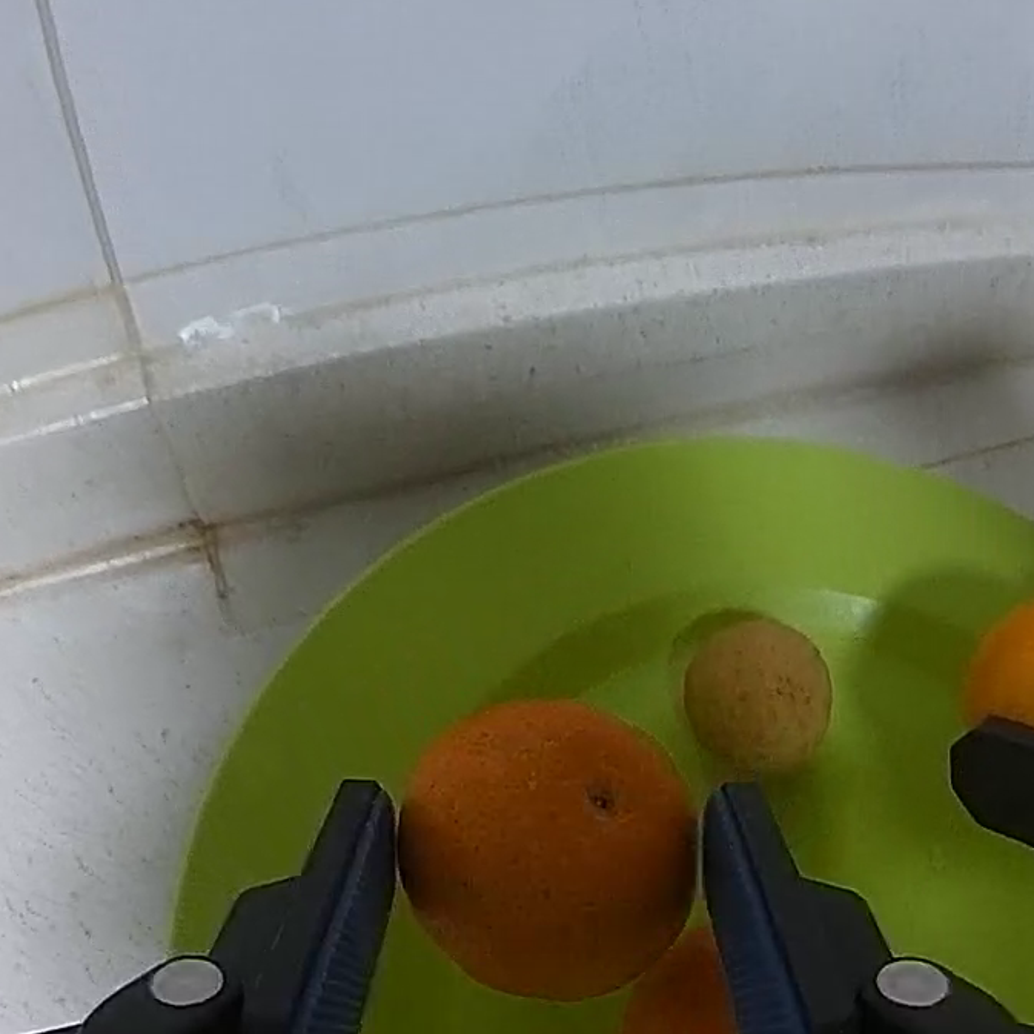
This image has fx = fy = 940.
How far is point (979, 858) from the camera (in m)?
0.164
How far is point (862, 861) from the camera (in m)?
0.164
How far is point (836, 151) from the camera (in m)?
0.192
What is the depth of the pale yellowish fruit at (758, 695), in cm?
16.8
